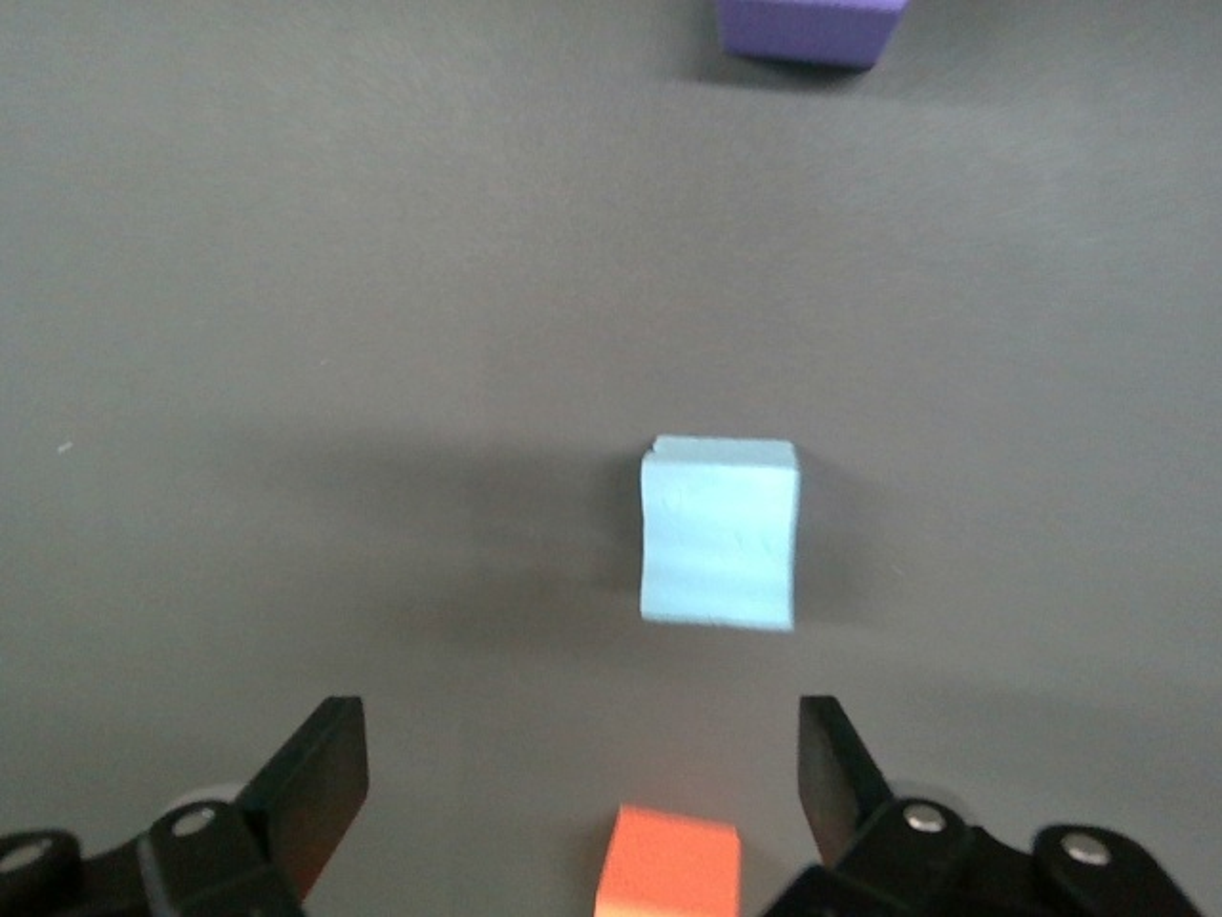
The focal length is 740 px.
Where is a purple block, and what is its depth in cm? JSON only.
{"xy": [842, 33], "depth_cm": 27.1}
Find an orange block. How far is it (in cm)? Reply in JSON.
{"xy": [673, 864], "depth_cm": 33.7}
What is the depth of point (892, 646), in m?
0.336
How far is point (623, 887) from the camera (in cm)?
32.2
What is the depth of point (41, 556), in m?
0.408
